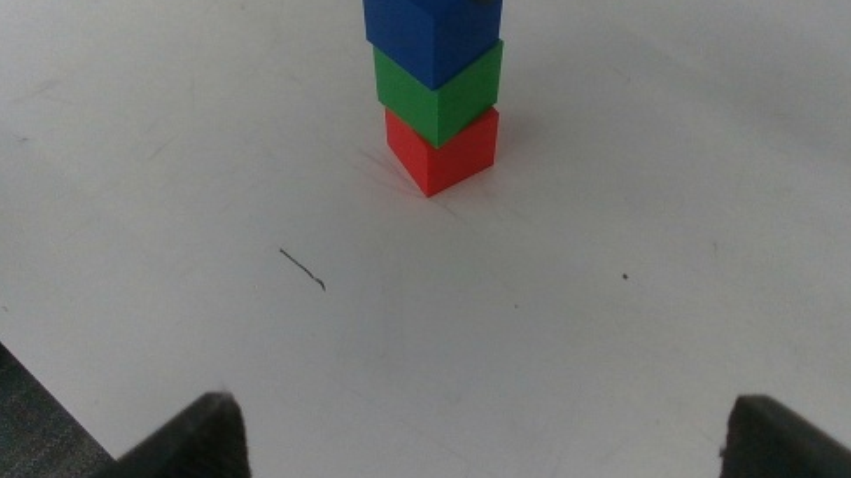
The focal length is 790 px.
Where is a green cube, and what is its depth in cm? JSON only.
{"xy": [438, 111], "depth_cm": 41.3}
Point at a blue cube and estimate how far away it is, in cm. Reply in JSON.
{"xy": [431, 27], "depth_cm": 36.2}
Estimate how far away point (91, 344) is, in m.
0.426
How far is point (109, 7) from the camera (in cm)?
55.5
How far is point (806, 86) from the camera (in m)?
0.537
